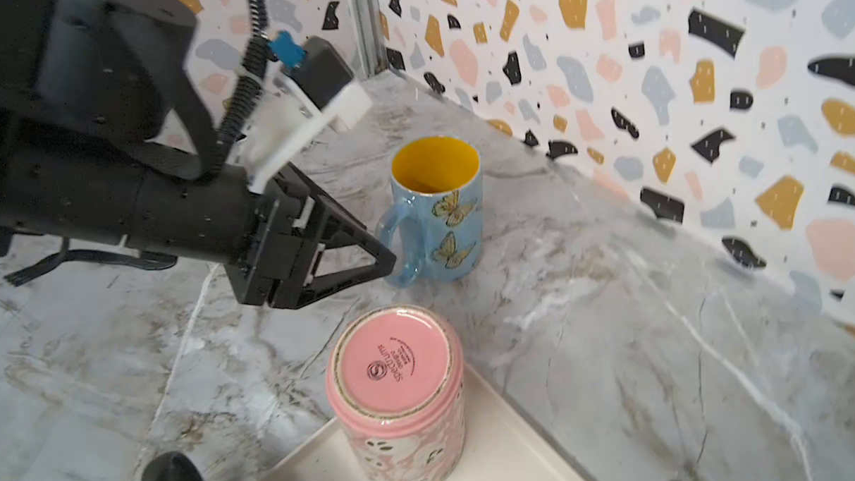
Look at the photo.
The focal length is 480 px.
1. What's the actual width across the blue mug seen at (x=438, y=228)?
My estimate is 8.5 cm.
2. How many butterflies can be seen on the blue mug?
Two butterflies are visible on it.
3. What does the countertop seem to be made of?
It looks like grey marble or a marble-patterned material.
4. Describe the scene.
A black robotic gripper reaches in from the left toward the handle of a blue mug with a yellow interior, standing on a grey marble-look surface. In front of it, a pink patterned mug sits upside down on a pale tray. Behind them is a white wall with a terrazzo pattern of black, mustard, pink and grey-blue shapes.
